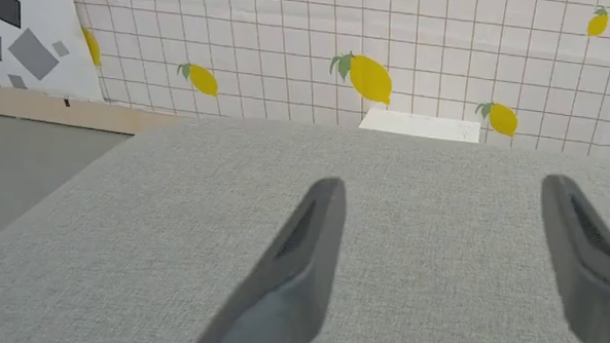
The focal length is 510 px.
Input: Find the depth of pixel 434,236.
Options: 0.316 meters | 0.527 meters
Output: 0.316 meters
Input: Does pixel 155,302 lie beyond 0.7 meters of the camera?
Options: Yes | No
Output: No
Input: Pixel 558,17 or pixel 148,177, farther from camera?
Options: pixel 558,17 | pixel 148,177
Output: pixel 558,17
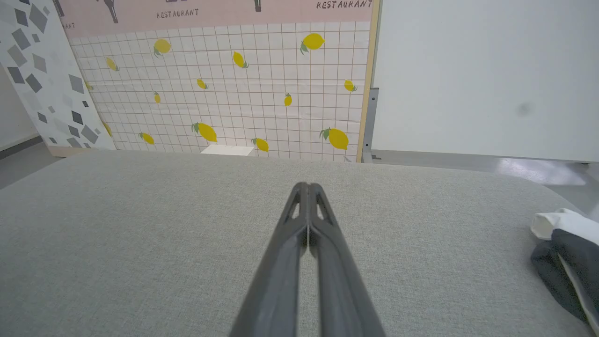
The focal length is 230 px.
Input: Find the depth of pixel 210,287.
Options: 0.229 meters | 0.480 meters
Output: 0.229 meters
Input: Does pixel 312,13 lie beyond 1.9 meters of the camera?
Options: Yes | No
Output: No
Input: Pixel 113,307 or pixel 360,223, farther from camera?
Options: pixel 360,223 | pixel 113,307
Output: pixel 360,223
